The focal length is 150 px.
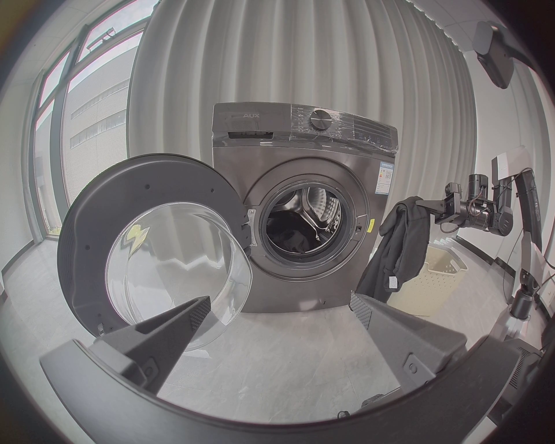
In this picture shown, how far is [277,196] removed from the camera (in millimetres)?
436

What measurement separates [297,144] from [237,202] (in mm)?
222

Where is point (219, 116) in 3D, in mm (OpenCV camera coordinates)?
(-152, -276, 331)

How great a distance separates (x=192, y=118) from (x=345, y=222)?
881mm

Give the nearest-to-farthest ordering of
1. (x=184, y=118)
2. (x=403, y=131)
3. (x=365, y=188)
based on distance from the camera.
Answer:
(x=365, y=188) < (x=184, y=118) < (x=403, y=131)

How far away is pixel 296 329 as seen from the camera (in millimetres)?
584

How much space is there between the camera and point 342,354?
0.46 metres

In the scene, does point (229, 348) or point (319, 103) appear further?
point (319, 103)

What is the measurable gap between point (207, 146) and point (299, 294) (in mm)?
863

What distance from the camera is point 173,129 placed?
0.63 metres

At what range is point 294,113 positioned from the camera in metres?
0.34

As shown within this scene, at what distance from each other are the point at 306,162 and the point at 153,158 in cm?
36.2

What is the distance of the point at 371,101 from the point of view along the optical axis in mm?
663

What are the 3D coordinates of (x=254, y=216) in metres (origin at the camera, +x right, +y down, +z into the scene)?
(-0.071, -0.016, 0.459)

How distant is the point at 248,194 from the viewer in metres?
0.43

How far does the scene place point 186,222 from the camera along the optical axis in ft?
0.82

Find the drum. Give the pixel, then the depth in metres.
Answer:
(317, 202), 0.766 metres

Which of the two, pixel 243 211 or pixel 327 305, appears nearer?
pixel 243 211
